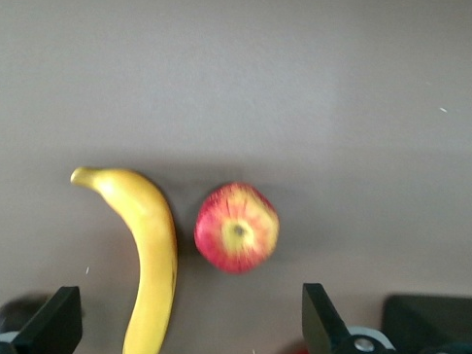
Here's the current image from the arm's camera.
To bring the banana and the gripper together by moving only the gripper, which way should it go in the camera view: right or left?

left

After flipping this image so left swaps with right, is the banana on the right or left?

right

